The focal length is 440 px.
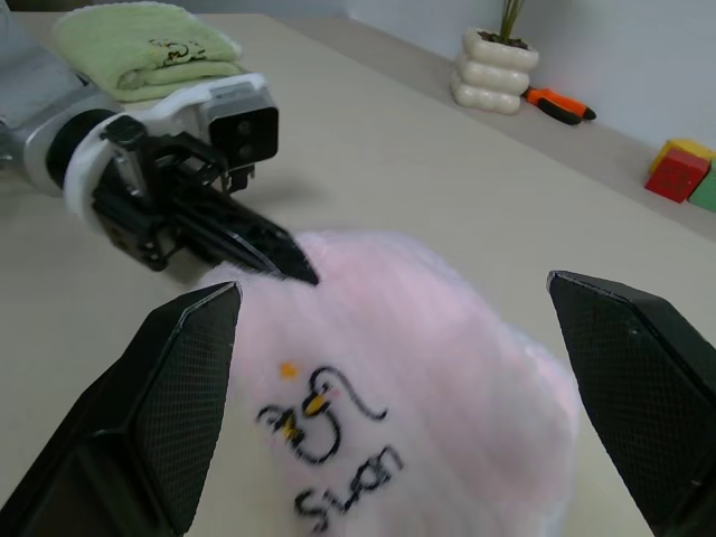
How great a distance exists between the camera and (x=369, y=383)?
0.161 m

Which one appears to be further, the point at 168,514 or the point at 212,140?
the point at 212,140

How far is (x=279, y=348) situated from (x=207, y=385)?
0.277 ft

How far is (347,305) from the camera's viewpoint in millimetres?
182

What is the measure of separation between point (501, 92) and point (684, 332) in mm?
565

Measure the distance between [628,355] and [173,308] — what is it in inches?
3.03

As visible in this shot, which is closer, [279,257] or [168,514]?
[168,514]

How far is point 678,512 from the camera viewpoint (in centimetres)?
6.3

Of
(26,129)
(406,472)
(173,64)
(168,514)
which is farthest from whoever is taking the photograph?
(173,64)

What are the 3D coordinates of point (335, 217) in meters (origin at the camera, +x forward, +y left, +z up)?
(0.317, 0.012, 0.036)

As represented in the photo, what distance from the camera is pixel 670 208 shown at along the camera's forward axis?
0.445 meters

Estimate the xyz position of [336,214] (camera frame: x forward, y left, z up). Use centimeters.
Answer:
(32.1, 1.1, 3.9)

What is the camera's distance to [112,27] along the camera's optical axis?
430mm

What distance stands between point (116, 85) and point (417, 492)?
0.419 meters

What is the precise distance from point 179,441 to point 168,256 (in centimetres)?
15.5

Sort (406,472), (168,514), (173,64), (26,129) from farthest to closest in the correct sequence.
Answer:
(173,64)
(26,129)
(406,472)
(168,514)

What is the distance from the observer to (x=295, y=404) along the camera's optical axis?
15.3 centimetres

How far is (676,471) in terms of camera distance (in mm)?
63

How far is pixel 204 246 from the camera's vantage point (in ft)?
0.671

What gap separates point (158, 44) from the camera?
427 millimetres

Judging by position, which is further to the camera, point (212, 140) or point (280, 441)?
point (212, 140)

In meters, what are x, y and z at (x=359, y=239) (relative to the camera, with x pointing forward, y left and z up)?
(0.215, -0.004, 0.014)

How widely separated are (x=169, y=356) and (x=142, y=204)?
0.480 feet
